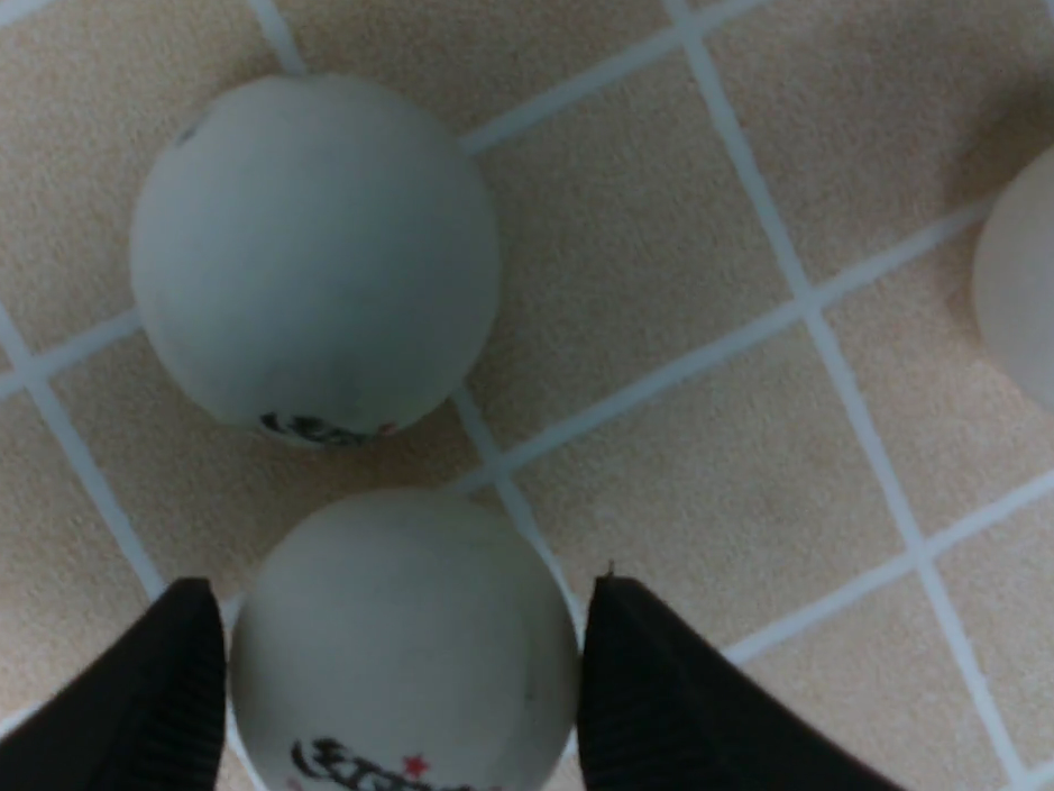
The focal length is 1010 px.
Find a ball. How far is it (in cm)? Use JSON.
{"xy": [408, 654], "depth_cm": 9.9}
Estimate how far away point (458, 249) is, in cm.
10.0
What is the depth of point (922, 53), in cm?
13.7
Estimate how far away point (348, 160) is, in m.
0.096
